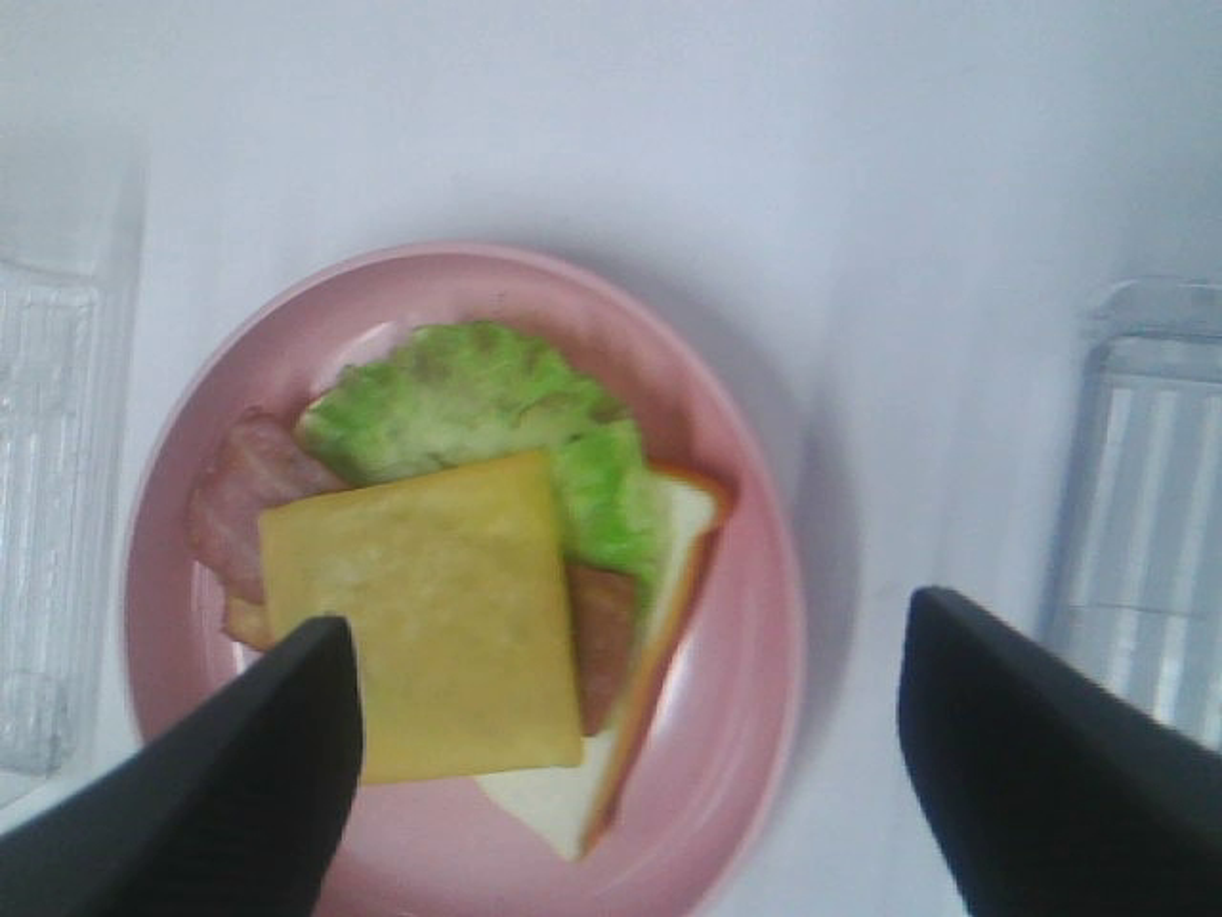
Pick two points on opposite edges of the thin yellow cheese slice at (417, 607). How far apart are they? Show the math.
Actual span ≈ 7.9 cm
Edge pixels: (402, 481), (439, 777)
Span in the image = √((439 - 402)² + (777 - 481)²) = 298 px
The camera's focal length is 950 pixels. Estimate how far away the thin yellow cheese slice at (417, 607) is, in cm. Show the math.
Depth = focal length · actual span / span in the image = 950 · 7.9 / 298 = 25.2 cm
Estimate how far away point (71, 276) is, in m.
0.33
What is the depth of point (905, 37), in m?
0.25
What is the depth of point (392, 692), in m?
0.26
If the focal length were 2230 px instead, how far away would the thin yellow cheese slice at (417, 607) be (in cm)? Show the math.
Depth = focal length · actual span / span in the image = 2230 · 7.9 / 298 = 59.1 cm
